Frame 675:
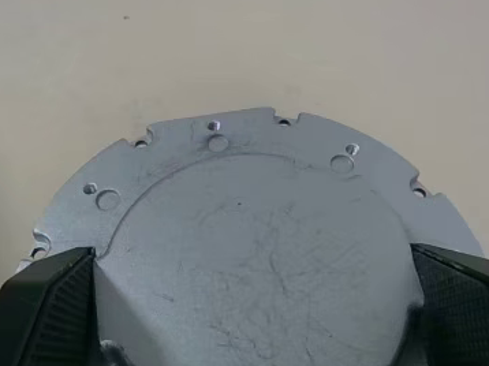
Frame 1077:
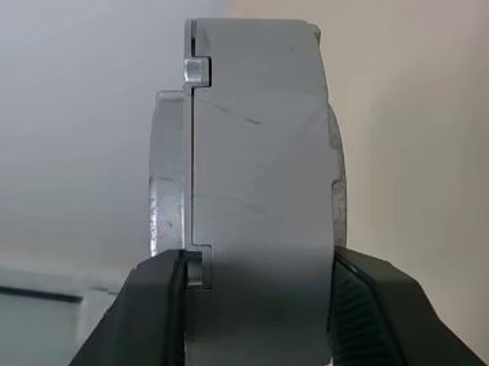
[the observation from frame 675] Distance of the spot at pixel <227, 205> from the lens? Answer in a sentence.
The spot at pixel <227, 205> appears at a camera distance of 3.9 inches.

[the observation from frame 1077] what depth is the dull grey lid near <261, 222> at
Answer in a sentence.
Seen from the camera, the dull grey lid near <261, 222> lies at a depth of 3.6 inches.

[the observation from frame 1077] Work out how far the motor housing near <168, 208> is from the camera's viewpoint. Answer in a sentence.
The picture puts the motor housing near <168, 208> at a depth of 3.7 inches.

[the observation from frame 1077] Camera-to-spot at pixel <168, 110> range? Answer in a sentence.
The camera is separated from the spot at pixel <168, 110> by 4.0 inches.

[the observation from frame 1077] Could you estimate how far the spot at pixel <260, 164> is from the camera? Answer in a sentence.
From where the picture was taken, the spot at pixel <260, 164> is about 3.7 inches away.

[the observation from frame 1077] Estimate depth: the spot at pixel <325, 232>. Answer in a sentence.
From where the picture was taken, the spot at pixel <325, 232> is about 3.5 inches away.

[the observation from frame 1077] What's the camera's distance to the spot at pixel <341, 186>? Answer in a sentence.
The camera is separated from the spot at pixel <341, 186> by 3.7 inches.

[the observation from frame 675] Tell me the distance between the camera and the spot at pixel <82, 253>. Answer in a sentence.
From the lens, the spot at pixel <82, 253> is about 3.6 inches away.

